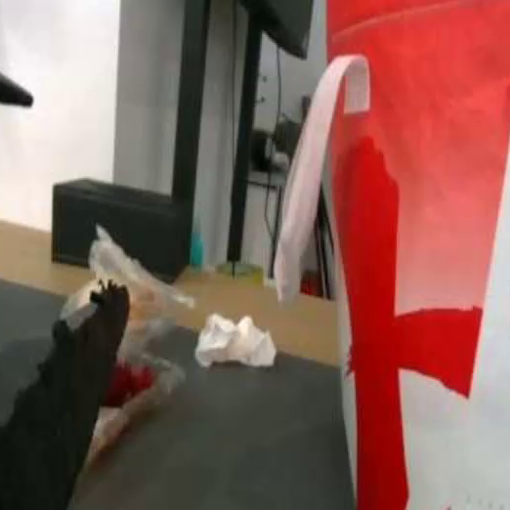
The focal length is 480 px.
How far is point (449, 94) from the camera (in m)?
0.23
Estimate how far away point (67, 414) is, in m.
0.09
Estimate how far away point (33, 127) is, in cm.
90.7
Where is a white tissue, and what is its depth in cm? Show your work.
Position in the image: (241, 343)
Opposite edges: (198, 340), (272, 340)
Span in the image = 272 - 198 = 74 px
Real span ≈ 8.8 cm
Depth = focal length · real span / span in the image = 480 · 8.8 / 74 = 57.1 cm
